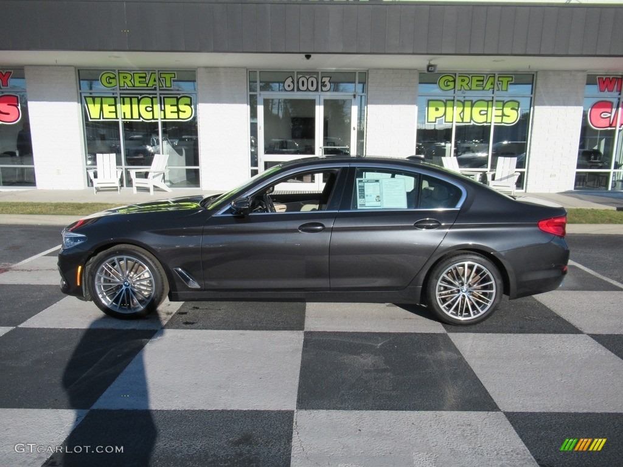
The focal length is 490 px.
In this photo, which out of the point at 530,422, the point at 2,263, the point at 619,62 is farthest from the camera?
the point at 619,62

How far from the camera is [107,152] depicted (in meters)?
14.2

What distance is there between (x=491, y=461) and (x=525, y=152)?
12808mm

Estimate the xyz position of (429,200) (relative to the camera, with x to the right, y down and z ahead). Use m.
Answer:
(1.15, -0.32, 4.75)

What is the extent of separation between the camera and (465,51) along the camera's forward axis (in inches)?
429

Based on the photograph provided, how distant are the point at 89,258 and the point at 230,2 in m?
8.02

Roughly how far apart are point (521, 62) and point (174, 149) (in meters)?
9.70

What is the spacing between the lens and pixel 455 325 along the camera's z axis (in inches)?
187

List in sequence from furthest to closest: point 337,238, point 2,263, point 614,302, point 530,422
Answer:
point 2,263, point 614,302, point 337,238, point 530,422

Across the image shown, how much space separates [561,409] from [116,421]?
9.70ft

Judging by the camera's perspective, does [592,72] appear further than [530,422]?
Yes

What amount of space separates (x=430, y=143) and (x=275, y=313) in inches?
404

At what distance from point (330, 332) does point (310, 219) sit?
109 centimetres

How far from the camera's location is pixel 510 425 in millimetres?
3100

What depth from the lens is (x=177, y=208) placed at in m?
5.04

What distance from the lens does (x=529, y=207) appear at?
4809mm

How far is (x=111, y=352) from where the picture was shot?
4.08 metres

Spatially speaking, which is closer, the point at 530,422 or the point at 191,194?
the point at 530,422

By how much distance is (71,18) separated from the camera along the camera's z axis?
1077 centimetres

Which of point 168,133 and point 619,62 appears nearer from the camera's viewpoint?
point 619,62

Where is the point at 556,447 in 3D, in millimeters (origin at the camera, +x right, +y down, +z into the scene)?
(1465, 1280, 2895)

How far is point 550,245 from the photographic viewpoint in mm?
4648

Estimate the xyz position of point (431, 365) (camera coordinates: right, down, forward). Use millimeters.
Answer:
(966, 1064, 3918)
